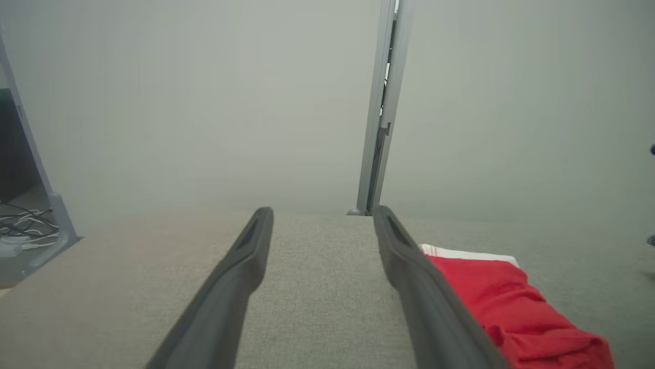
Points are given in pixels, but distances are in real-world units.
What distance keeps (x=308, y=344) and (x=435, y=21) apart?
659mm

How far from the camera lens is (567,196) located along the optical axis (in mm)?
712

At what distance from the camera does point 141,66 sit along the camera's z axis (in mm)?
571

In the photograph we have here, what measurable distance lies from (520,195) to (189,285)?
0.840 meters

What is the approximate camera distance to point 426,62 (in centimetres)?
59.5

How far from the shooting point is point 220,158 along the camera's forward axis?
2.200 ft

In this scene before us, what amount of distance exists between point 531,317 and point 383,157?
503 mm

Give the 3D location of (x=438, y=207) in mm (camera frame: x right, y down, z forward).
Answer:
(329, 87, 740)

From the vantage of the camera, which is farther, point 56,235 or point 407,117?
point 56,235

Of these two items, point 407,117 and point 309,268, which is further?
point 407,117

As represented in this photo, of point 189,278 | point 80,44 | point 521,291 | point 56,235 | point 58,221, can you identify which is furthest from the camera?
point 56,235

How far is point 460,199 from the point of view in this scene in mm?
727

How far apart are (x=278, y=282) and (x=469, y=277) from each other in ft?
0.679

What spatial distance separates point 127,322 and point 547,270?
503 millimetres

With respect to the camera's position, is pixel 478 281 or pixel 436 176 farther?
pixel 436 176

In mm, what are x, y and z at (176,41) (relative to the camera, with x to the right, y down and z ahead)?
(-335, -307, 555)

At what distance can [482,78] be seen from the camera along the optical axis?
1.983 ft

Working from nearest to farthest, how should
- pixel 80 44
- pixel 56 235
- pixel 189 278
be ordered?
1. pixel 189 278
2. pixel 80 44
3. pixel 56 235

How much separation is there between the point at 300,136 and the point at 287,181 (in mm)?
134

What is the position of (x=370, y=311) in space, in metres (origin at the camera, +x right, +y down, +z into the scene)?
(0.046, 0.137, 0.259)

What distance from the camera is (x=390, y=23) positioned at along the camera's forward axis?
56.0 centimetres

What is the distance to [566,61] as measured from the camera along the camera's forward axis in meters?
0.578

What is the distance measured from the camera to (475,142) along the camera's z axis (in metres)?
0.664
